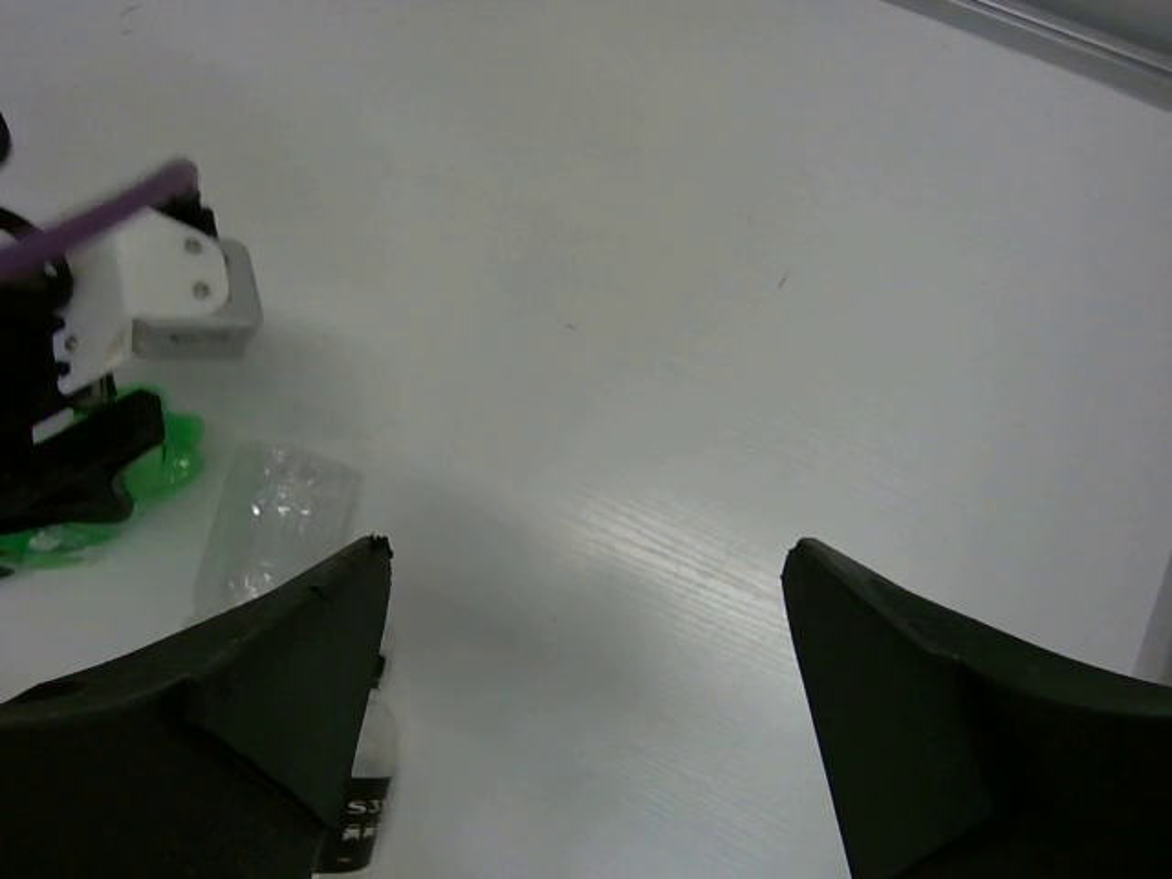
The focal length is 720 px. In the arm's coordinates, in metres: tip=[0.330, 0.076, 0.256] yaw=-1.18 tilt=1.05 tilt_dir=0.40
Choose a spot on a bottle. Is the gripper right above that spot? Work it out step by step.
Bottle: at (348, 850)
Spot straight below the gripper: (600, 577)
Gap right in the image ~ -0.122 m
Gap up in the image ~ -0.130 m
Image right, in the arm's axes = (cos(yaw), sin(yaw)) = (cos(-1.18), sin(-1.18)) = (0.381, -0.925)
Image up, in the arm's axes = (-sin(yaw), cos(yaw)) = (0.925, 0.381)
Move = gap right * image right + gap up * image up = -0.122 * (0.381, -0.925) + (-0.130) * (0.925, 0.381) = (-0.167, 0.063) m
Target = tip + move = (0.330, 0.076) + (-0.167, 0.063) = (0.163, 0.139) m
Distance to move = sqrt((-0.167)**2 + 0.063**2) = 0.178 m
Lined up (within 0.02 m)? 0.178 >= 0.02, so no
